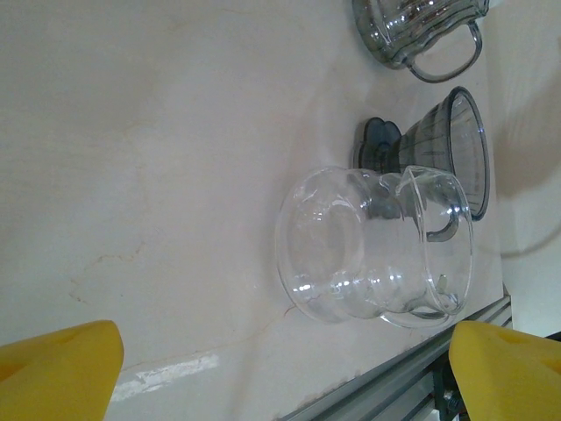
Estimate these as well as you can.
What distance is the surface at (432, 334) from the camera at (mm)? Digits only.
396
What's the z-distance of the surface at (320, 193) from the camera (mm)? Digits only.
257
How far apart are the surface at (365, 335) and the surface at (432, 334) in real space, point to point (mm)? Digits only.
150
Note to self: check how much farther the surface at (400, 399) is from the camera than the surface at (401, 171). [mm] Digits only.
54
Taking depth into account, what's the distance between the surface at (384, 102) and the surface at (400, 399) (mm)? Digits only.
293
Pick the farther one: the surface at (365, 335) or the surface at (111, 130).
surface at (365, 335)
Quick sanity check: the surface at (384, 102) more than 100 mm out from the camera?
yes
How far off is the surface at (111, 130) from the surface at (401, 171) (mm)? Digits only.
212
